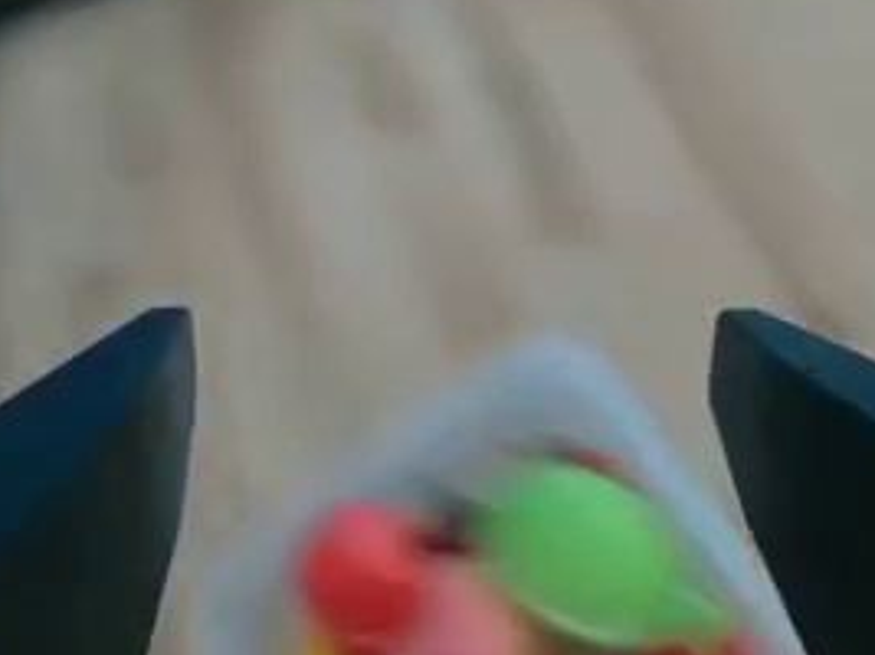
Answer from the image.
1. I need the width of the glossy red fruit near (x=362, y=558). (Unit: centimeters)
Approximately 4.4 centimeters.
